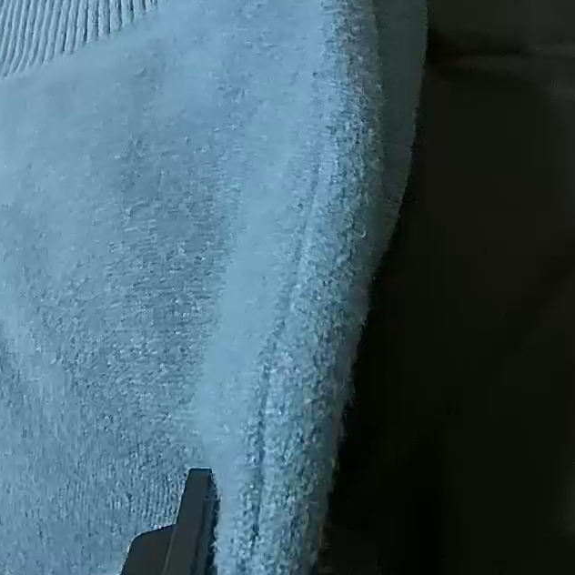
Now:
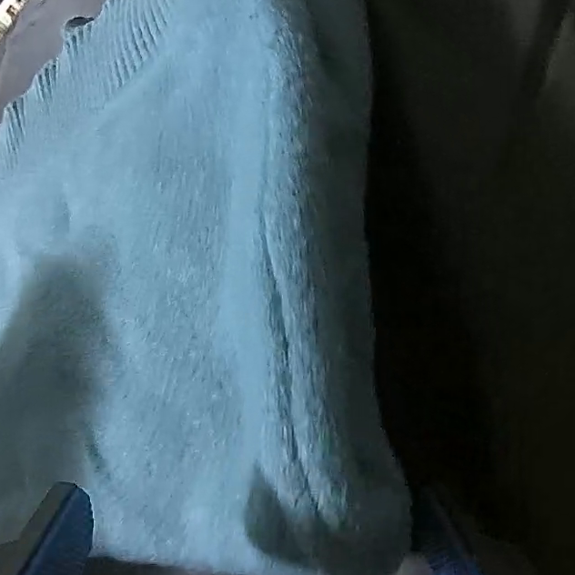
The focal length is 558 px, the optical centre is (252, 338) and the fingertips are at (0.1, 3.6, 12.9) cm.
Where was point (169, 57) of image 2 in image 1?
[163, 39]
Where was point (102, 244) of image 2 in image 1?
[25, 237]
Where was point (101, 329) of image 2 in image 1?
[1, 339]
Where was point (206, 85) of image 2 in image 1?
[216, 105]
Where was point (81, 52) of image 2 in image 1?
out of view
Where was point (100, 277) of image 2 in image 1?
[13, 277]
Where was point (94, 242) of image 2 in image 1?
[13, 229]
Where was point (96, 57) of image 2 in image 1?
out of view
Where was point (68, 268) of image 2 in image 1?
out of view
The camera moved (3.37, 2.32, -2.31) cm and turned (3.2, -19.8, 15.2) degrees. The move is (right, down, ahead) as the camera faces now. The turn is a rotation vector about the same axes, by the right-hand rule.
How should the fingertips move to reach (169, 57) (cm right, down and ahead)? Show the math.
Match in image 1: (163, 39)
Lens distortion: too large to triangulate
Depth by eye ≈ 19.6 cm
Right of the camera ≈ -3.2 cm
Down from the camera ≈ -10.9 cm
Offset = (right, down, depth) - fingertips = (-3.2, -10.9, 19.6) - (0.1, 3.6, 12.9) = (-3.3, -14.5, 6.7) cm
Would the fingertips close on that exact spot? no
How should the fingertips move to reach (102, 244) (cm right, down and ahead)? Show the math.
Match in image 1: (25, 237)
Lens distortion: too large to triangulate
Depth by eye ≈ 20.6 cm
Right of the camera ≈ -5.7 cm
Down from the camera ≈ -3.6 cm
Offset = (right, down, depth) - fingertips = (-5.7, -3.6, 20.6) - (0.1, 3.6, 12.9) = (-5.8, -7.2, 7.7) cm
Would the fingertips close on that exact spot? no
